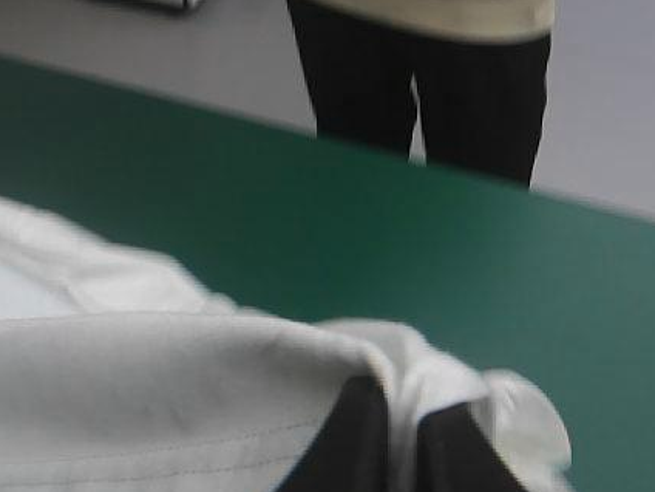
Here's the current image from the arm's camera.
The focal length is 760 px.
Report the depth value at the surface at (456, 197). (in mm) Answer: Around 664 mm.
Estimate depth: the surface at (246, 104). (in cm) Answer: Around 191.0 cm.
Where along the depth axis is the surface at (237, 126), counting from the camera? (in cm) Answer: Around 72.5 cm.
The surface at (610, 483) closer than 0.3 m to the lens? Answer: No.
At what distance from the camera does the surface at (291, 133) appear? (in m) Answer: Around 0.719 m.
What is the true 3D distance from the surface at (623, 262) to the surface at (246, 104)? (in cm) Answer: Around 141.6 cm.
